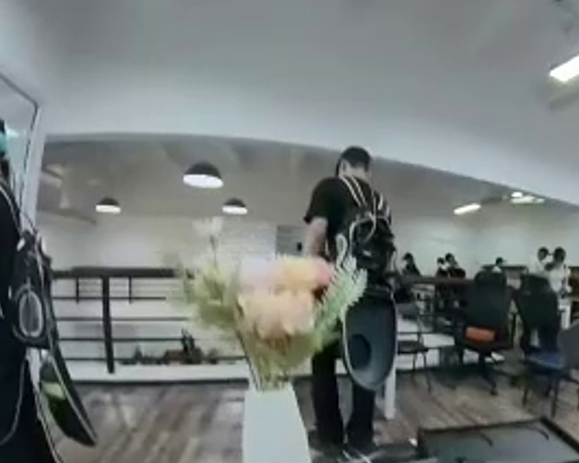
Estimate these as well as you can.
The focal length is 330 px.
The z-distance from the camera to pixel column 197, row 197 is 4.94 metres.
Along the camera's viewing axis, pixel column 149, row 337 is 3.31 metres out.
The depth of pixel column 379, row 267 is 1.62 metres.
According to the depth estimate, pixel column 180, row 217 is 4.91 metres from the camera.
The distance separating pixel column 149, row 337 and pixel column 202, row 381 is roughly 0.71 metres.
